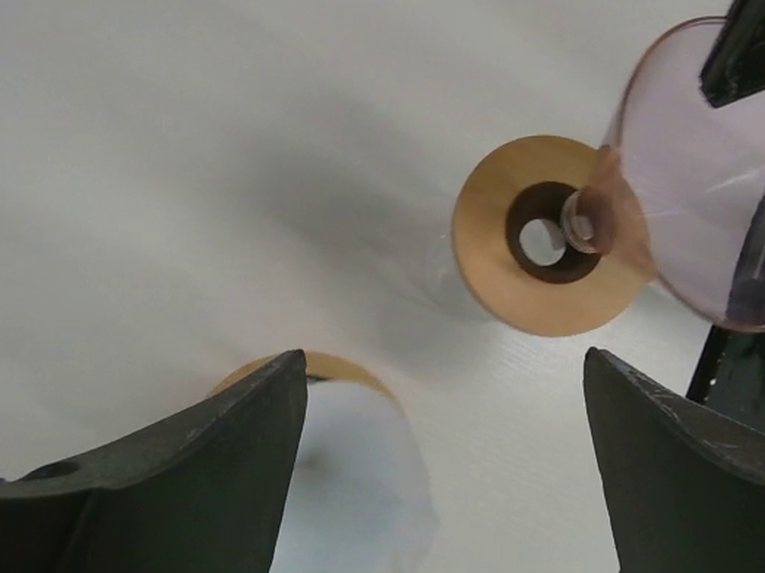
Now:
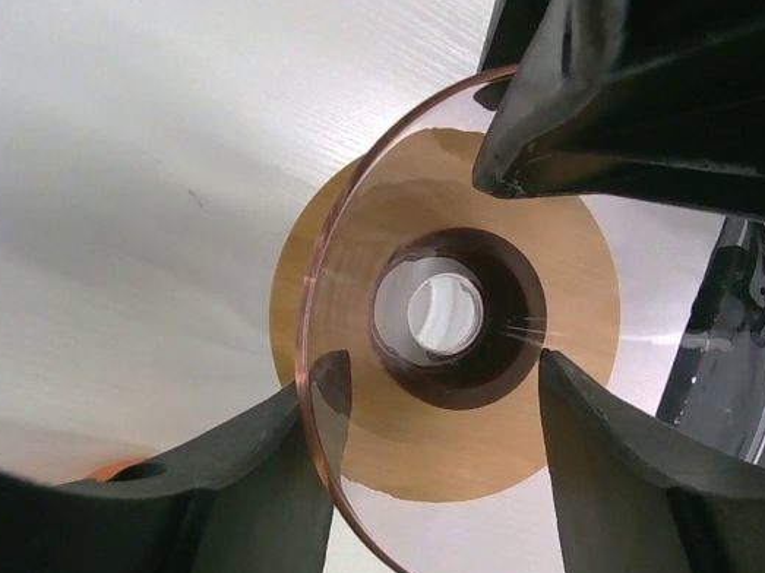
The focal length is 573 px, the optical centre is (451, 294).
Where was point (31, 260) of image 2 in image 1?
[265, 252]
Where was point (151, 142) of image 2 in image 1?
[340, 187]
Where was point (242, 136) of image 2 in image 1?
[393, 187]
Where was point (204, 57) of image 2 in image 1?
[375, 139]
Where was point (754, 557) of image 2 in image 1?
on the gripper
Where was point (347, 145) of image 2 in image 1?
hidden
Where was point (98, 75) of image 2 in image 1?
[315, 148]
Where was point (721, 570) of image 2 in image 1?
on the gripper
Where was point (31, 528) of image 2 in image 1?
on the gripper
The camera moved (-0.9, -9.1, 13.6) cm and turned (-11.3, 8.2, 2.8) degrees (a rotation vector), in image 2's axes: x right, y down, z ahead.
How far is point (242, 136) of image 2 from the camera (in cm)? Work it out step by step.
Match in image 1: (393, 187)
Lens distortion: small
Corrected for the turn = (393, 187) rotated by (11.3, -8.2, -2.8) degrees = (293, 64)
Disparity in y = 64 − 136 = -72 px
Pixels from centre = 64 − 294 = -230 px
Depth = (focal length × move down − pixels from centre × move ahead) ÷ disparity = (573 × (-9.1) − (-230) × 13.6) ÷ (-72) = (-5214.3 − (-3128)) ÷ (-72) = -2086.3 ÷ (-72) = 29.0 cm
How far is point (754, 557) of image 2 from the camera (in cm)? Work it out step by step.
Match in image 1: it moves with the camera, so can't triangulate
Estimated depth ≈ 5.2 cm
